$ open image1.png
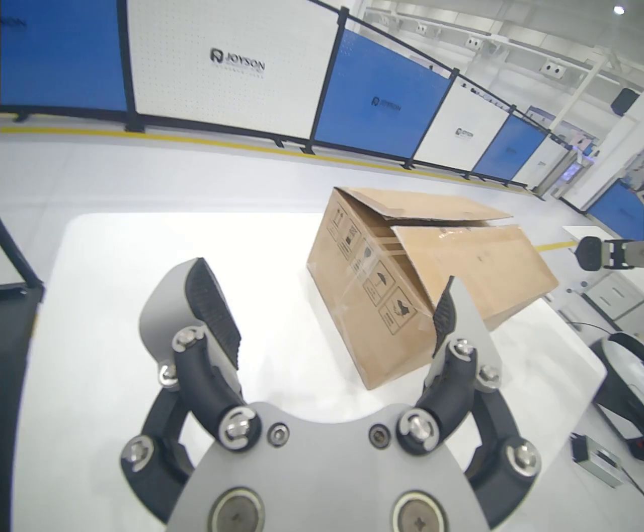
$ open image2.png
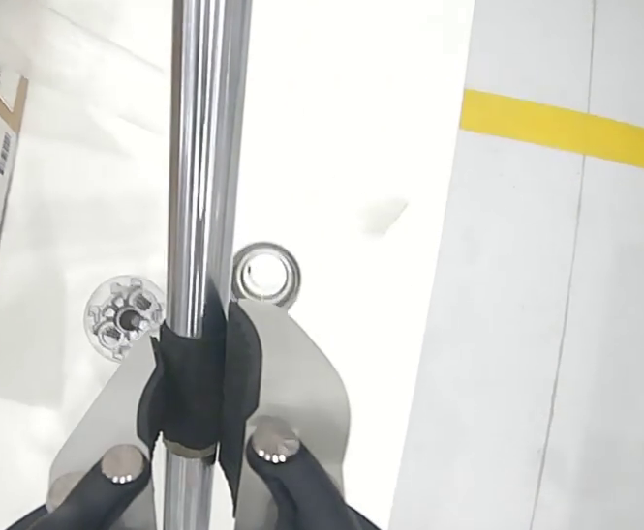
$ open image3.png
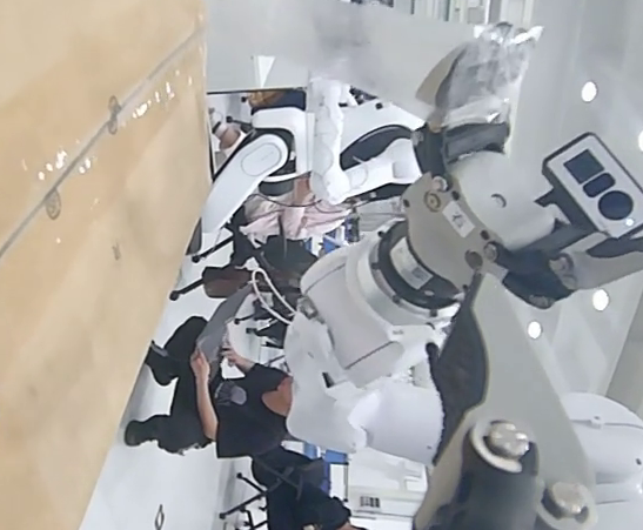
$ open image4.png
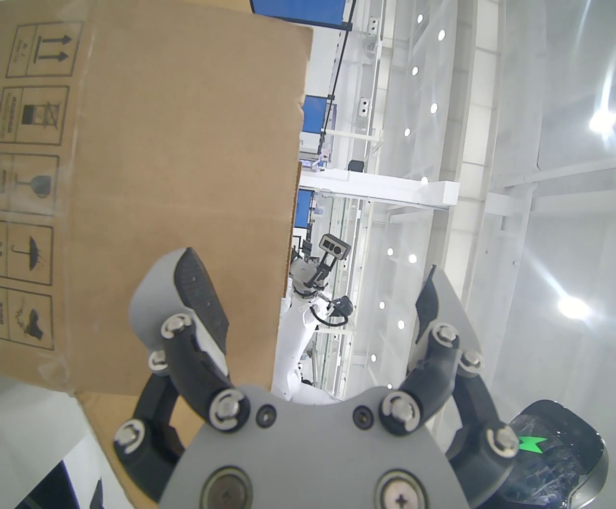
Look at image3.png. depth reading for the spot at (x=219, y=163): 2.441 m
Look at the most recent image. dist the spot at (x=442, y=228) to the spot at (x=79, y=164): 5.967 m
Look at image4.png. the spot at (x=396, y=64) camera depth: 5.908 m
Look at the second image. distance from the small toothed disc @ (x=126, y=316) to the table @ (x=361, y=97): 0.258 m
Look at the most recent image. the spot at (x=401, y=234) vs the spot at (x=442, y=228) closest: the spot at (x=442, y=228)
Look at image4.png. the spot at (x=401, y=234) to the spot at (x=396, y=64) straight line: 4.565 m
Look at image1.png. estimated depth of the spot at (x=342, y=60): 1.956 m
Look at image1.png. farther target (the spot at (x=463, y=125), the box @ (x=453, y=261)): the spot at (x=463, y=125)
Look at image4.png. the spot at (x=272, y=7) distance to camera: 2.079 m
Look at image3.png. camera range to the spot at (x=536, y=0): 6.168 m
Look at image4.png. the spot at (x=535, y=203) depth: 3.716 m
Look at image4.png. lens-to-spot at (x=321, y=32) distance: 2.305 m
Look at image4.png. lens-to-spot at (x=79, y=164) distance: 0.119 m
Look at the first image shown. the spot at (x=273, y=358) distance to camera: 0.309 m
